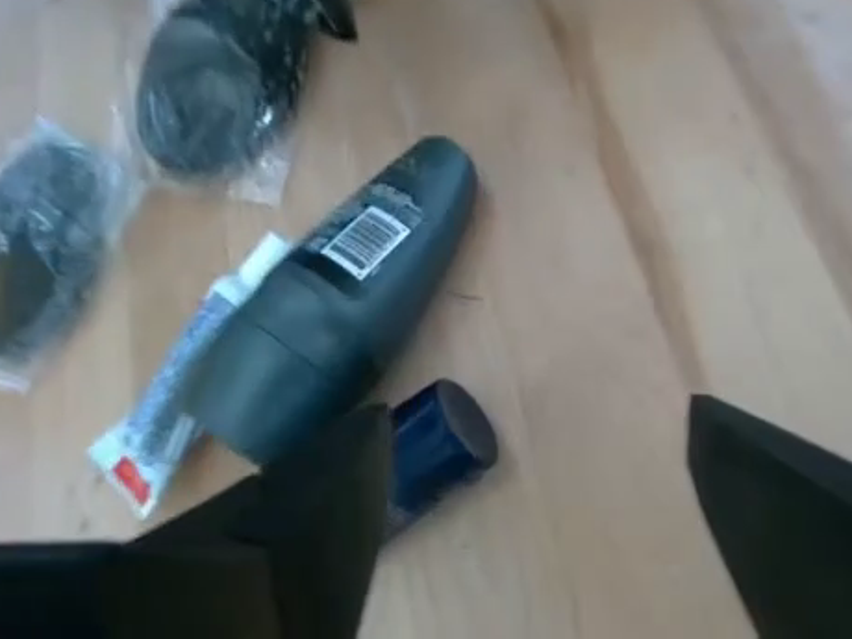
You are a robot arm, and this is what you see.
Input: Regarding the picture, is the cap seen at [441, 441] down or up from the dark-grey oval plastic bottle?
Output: down
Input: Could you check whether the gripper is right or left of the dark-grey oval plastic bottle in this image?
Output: right
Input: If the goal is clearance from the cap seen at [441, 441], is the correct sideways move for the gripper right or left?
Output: right
